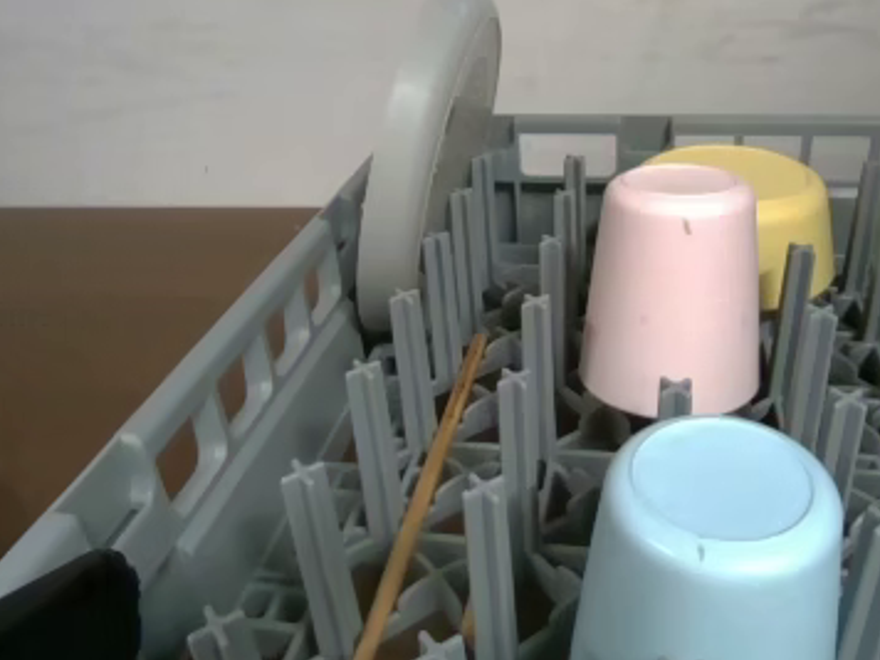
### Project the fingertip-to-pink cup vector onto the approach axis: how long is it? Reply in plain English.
Depth-wise, along the approach, the pink cup lies in front of the fingers by 20cm.

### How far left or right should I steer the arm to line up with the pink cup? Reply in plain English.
For the fingers to line up with the pink cup, the hand should shift 6cm to the right.

